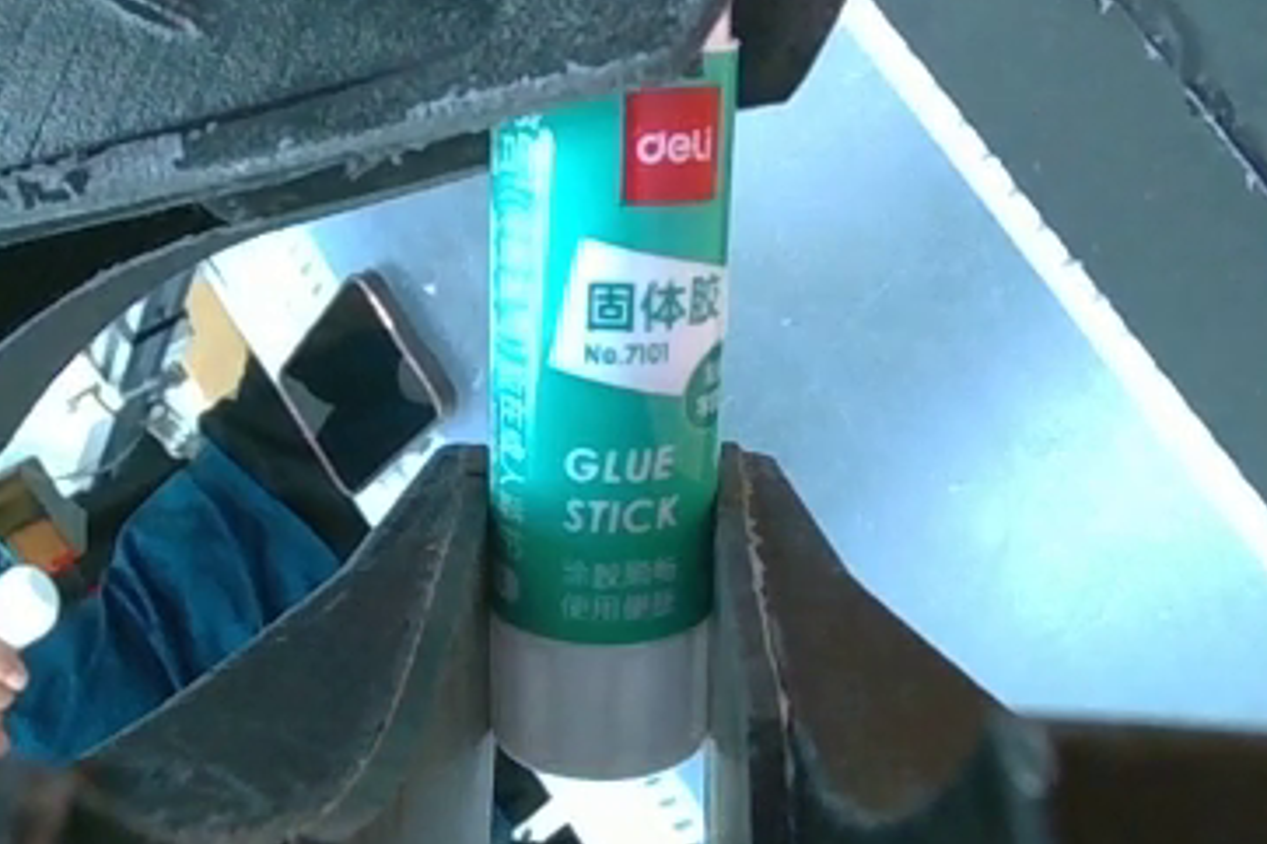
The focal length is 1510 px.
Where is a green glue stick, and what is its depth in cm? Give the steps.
Position in the image: (607, 169)
Endpoints: (491, 402), (714, 409)
Size in the image = sqrt((714 - 491)^2 + (409 - 402)^2) = 223 px
True size: about 1.8 cm
Depth = focal length * true size / size in the image = 1510 * 1.8 / 223 = 12.2 cm
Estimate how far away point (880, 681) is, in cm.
8.1
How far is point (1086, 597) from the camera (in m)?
0.415
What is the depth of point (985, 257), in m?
0.390
